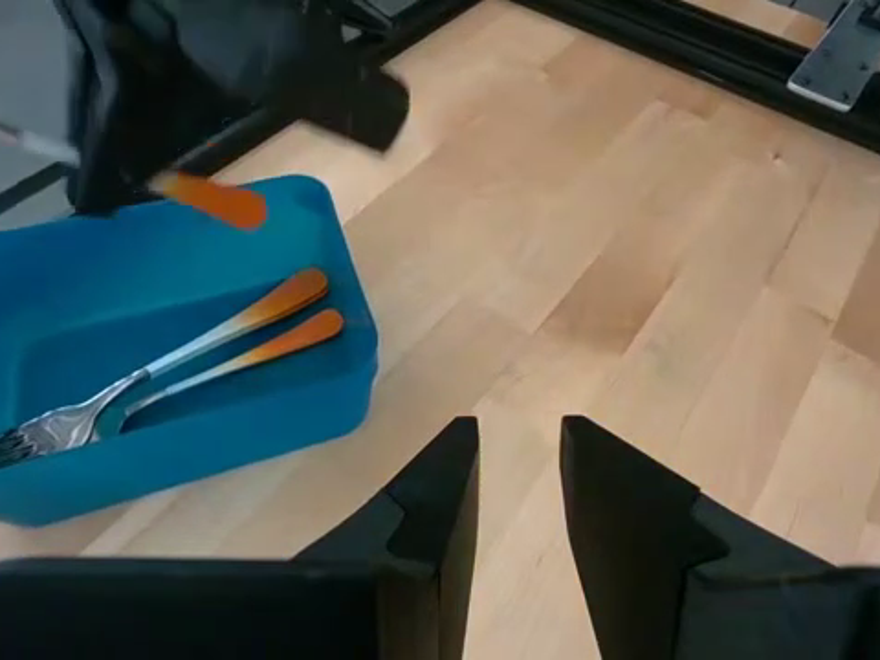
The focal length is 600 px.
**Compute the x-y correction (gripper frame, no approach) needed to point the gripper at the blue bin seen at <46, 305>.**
Left by 22.1 centimeters and down by 3.1 centimeters

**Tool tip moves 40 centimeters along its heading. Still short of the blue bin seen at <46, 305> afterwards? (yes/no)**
No

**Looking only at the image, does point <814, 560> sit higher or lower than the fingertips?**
Lower

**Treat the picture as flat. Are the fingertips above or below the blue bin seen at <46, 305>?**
Below

